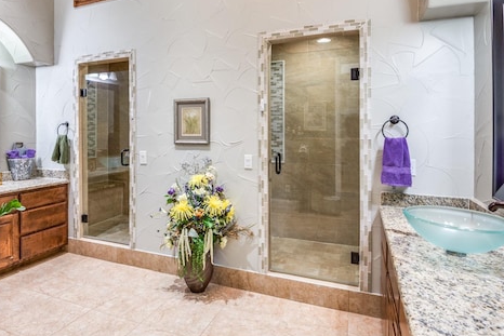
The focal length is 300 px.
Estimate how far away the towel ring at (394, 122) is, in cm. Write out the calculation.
Edge pixels: (380, 130), (409, 130)
Actual size ≈ 22.3 cm
Size in the image = 409 - 380 = 29 px
Depth = focal length · actual size / size in the image = 300 · 22.3 / 29 = 230.7 cm
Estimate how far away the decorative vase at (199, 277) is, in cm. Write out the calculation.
Edge pixels: (209, 256), (190, 292)
Actual size ≈ 36.4 cm
Size in the image = √((209 - 190)² + (292 - 256)²) = 41 px
Depth = focal length · actual size / size in the image = 300 · 36.4 / 41 = 266.3 cm
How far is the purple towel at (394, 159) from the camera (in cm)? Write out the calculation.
Edge pixels: (396, 137), (396, 186)
Actual size ≈ 36.1 cm
Size in the image = 186 - 137 = 49 px
Depth = focal length · actual size / size in the image = 300 · 36.1 / 49 = 221.0 cm
